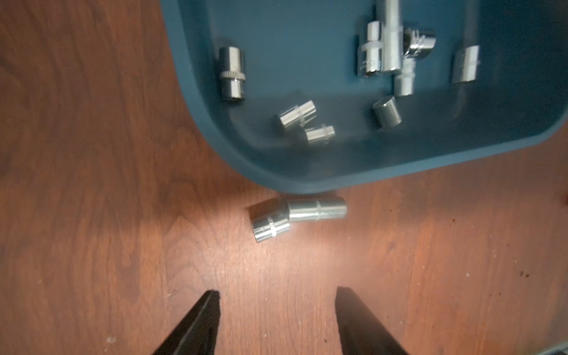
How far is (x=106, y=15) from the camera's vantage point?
11.1cm

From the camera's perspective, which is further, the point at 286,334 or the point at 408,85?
the point at 286,334

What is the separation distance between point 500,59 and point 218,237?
0.907 feet

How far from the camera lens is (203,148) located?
136 mm

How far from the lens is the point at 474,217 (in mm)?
220

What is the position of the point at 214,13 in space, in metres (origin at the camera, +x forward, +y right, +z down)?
(0.122, -0.041, -0.095)

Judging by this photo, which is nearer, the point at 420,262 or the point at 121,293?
the point at 121,293

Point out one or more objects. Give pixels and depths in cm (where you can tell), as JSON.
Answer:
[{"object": "storage box", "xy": [307, 180]}, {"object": "desktop", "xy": [92, 184], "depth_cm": 12.2}]

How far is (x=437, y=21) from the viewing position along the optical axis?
164mm

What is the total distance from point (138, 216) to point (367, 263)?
0.195 m

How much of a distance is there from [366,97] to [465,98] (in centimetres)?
10.6

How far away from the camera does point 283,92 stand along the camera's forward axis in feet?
0.462

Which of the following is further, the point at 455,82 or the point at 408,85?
the point at 455,82

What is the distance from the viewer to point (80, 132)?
0.116 m

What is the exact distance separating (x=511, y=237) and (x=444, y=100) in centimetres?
20.0

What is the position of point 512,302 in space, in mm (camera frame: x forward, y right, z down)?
(268, 314, 155)

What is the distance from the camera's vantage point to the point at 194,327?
69mm

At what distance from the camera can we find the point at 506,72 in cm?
16.9
